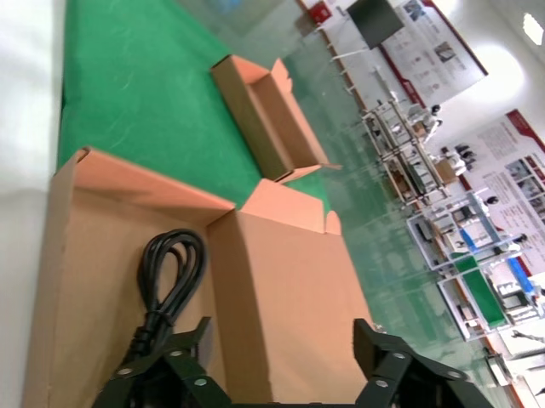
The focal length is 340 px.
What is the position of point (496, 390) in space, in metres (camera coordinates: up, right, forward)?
(-2.187, 2.614, 3.884)

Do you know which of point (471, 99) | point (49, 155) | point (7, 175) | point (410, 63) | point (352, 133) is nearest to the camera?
point (7, 175)

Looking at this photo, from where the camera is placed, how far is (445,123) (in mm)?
5521

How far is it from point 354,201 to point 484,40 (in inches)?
167.72

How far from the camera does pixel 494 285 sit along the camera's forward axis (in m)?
4.181

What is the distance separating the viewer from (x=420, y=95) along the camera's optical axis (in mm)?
5708

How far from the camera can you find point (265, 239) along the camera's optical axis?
0.397 meters

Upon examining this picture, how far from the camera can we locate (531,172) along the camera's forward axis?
15.526 ft

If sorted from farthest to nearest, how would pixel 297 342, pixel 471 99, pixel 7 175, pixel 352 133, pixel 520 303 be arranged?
pixel 471 99, pixel 352 133, pixel 520 303, pixel 297 342, pixel 7 175

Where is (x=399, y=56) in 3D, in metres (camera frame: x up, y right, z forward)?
(2.710, 2.283, 6.014)

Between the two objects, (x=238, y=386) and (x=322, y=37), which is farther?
(x=322, y=37)

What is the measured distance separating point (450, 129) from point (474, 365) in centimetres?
355.1

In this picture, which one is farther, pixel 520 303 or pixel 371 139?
pixel 371 139

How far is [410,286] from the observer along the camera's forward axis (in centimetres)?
352.8

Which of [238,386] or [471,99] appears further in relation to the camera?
[471,99]

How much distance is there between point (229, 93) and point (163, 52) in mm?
128

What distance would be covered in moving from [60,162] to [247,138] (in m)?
0.346

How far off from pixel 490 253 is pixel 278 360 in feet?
15.813

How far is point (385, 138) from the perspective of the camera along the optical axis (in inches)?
218.33

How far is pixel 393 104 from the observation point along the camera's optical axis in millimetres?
5553

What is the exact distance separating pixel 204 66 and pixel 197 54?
0.027 m

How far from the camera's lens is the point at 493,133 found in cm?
511.1

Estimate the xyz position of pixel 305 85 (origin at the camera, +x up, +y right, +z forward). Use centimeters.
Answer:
(149.7, 38.8, 414.9)
